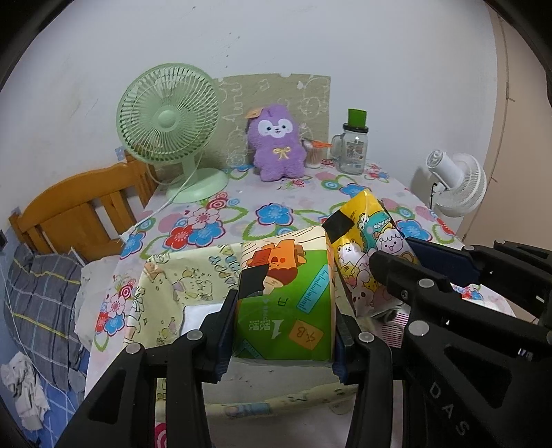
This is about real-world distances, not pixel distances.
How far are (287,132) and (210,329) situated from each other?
0.525 m

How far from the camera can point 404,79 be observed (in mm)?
487

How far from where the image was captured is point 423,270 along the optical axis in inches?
3.13

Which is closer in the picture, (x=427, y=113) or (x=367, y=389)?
(x=367, y=389)

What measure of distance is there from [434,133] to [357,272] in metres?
0.943

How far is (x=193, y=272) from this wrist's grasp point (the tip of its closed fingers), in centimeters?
12.2

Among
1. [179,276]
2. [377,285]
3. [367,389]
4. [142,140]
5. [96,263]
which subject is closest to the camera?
[367,389]

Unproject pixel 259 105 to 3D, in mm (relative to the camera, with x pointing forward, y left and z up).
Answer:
(518, 54, 388)

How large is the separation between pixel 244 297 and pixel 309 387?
152mm

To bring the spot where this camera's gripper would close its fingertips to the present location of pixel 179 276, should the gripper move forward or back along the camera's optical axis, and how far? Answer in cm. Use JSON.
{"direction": "forward", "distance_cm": 8.4}

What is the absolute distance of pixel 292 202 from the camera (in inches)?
17.71

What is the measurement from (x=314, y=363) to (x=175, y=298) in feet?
0.656

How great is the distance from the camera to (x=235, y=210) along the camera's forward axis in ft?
1.432

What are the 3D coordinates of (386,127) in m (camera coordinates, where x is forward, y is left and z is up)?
(0.615, -0.393, 0.411)

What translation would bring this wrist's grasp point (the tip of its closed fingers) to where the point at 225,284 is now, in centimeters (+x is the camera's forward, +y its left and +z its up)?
(9.8, 5.8, -1.4)

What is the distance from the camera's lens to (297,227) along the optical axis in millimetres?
382

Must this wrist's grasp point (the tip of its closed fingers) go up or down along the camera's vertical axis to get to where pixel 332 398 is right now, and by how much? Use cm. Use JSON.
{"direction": "down", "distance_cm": 6.1}

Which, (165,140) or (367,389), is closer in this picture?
(367,389)

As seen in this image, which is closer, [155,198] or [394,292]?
[394,292]

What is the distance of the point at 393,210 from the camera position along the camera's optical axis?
423 millimetres

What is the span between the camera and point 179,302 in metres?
0.234

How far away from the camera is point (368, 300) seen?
0.375 feet

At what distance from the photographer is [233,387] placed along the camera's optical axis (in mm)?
179

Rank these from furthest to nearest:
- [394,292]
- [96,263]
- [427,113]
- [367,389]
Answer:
[427,113] → [96,263] → [394,292] → [367,389]

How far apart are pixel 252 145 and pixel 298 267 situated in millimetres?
507

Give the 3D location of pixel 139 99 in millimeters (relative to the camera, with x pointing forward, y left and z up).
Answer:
(262, 255, 262)

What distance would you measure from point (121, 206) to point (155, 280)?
57.6 centimetres
